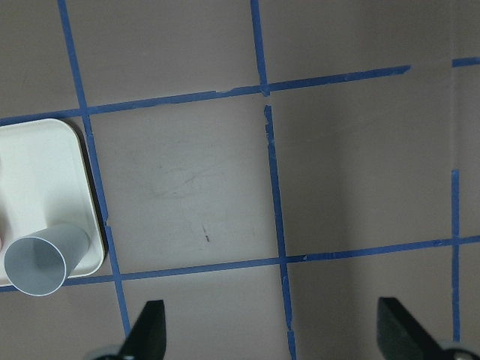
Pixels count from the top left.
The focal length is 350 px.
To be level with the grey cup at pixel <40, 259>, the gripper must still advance 0.30 metres.
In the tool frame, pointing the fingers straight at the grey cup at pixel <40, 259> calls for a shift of 0.29 metres to the left and 0.08 metres down.
